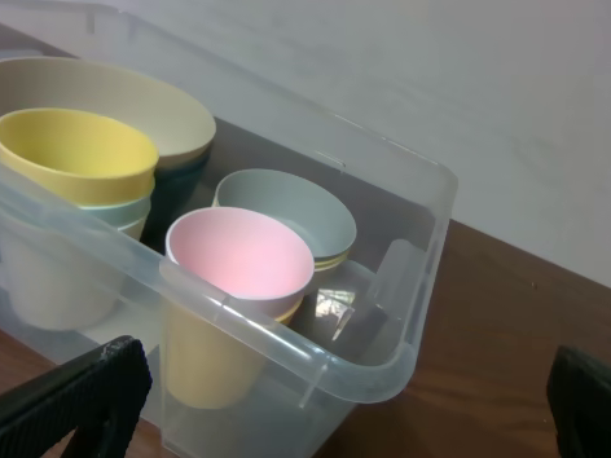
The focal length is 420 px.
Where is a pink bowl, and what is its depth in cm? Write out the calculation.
Location: (232, 245)
Opposite edges: (179, 218), (306, 285)
Size in the image = sqrt((306 - 179)^2 + (285 - 218)^2) = 144 px
Physical size ≈ 7.2 cm
Depth = focal length * physical size / size in the image = 420 * 7.2 / 144 = 21.0 cm
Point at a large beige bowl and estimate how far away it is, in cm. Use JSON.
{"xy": [13, 84], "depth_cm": 30.9}
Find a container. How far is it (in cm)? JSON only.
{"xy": [341, 368], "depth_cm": 13.4}
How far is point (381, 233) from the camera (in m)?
0.404
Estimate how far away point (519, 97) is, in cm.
50.7
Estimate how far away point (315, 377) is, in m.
0.133
